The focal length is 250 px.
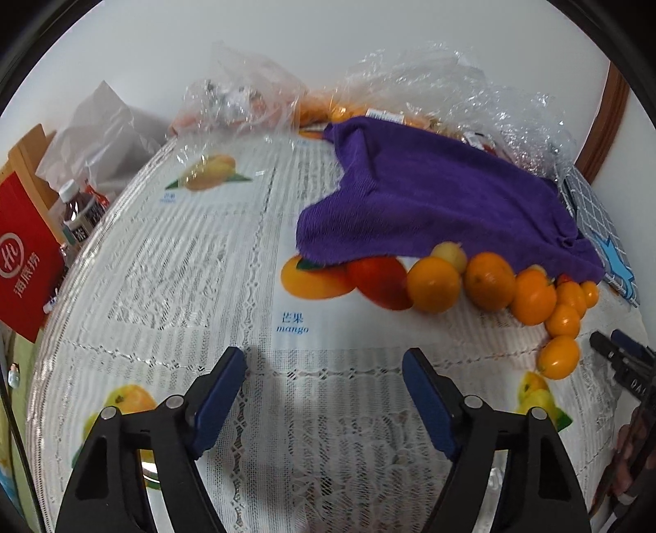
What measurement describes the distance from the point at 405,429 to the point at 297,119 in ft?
1.205

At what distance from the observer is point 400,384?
120 mm

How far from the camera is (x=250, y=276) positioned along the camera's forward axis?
0.494 ft

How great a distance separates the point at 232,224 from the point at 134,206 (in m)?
0.123

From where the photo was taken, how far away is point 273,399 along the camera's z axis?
0.110m

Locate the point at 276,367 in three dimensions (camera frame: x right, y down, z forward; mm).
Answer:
(-24, 42, 120)

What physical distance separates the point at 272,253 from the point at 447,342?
124 mm

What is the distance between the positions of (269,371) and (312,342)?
0.088 ft

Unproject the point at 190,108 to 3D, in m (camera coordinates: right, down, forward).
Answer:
(-0.154, -0.203, 0.208)

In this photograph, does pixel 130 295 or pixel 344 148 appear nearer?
pixel 130 295

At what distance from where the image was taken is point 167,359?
0.114 meters

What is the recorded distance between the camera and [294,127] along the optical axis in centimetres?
30.1

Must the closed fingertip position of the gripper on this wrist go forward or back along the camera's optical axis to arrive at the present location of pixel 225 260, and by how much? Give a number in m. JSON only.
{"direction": "forward", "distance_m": 0.026}

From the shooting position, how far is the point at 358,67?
30.0 cm

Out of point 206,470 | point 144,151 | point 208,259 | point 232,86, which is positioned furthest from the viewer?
point 144,151

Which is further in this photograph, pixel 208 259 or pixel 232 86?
pixel 232 86

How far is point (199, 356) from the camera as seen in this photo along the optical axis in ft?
0.387

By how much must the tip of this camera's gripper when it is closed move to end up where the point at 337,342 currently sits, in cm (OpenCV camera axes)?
(0.7, -0.4, 0.0)

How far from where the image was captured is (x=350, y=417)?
0.108 metres

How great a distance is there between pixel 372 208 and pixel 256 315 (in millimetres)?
95

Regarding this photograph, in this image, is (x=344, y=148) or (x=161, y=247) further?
(x=344, y=148)

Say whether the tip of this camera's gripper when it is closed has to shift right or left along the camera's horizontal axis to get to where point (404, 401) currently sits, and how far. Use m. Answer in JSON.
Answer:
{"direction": "right", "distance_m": 0.041}

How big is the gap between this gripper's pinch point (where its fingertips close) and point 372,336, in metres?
0.028

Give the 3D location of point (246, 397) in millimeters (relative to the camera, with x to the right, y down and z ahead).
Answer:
(-38, 55, 109)

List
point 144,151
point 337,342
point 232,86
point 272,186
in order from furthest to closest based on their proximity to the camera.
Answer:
1. point 144,151
2. point 232,86
3. point 272,186
4. point 337,342

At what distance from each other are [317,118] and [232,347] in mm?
362

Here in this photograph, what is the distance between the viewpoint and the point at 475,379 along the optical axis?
0.123m
